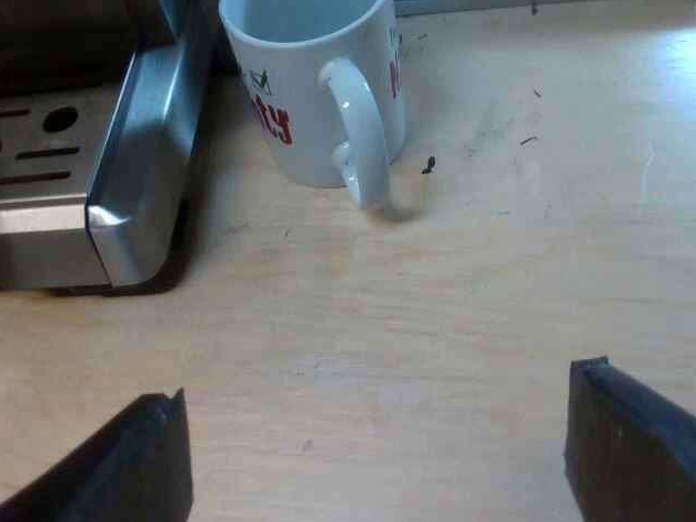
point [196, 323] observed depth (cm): 34
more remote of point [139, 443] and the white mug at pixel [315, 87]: white mug at pixel [315, 87]
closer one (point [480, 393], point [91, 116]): point [480, 393]
